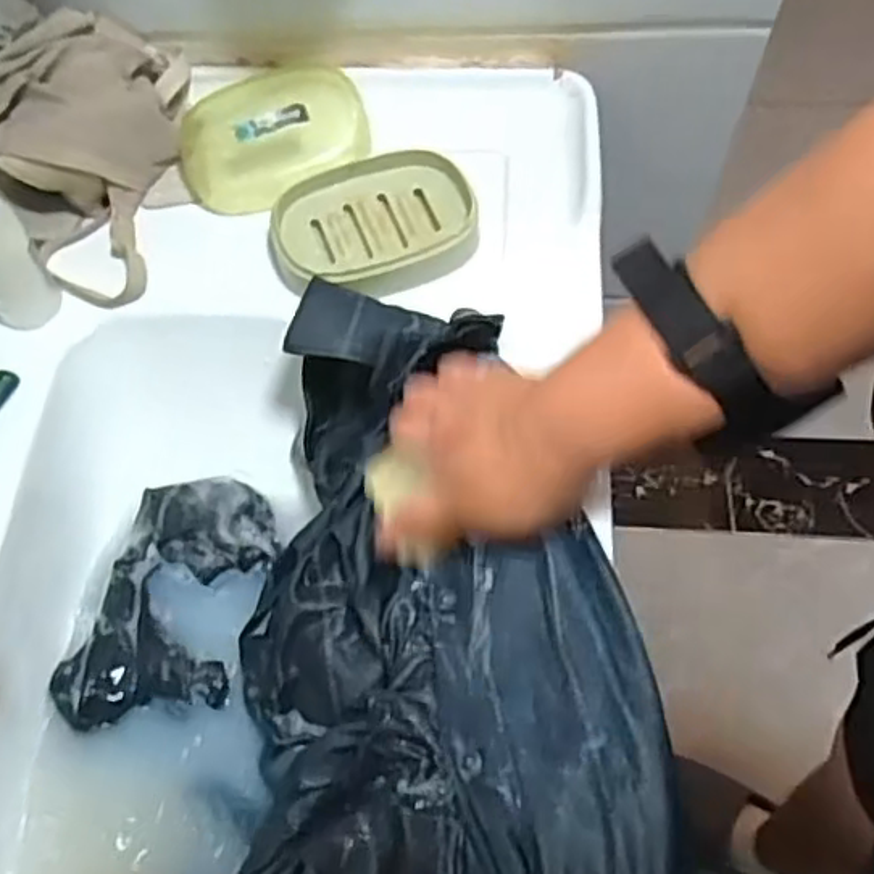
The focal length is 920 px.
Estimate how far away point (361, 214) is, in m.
0.589
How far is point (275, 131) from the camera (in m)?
0.621
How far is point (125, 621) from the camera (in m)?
0.566
